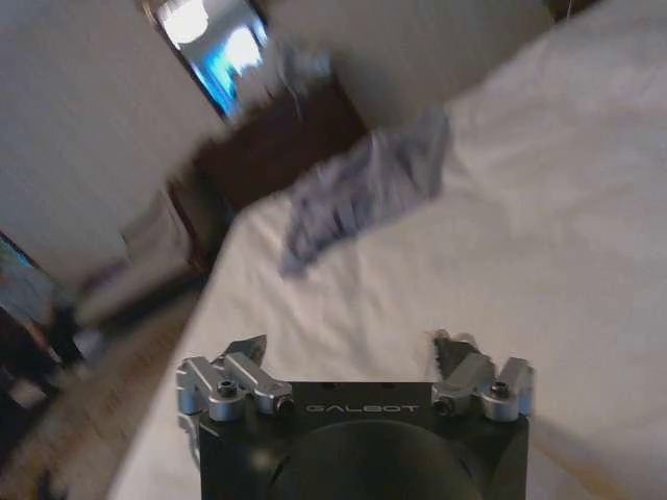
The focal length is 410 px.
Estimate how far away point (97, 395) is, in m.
2.751
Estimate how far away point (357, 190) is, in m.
0.929
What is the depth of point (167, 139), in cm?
331.1
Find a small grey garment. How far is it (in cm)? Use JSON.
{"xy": [362, 188], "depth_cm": 93.5}
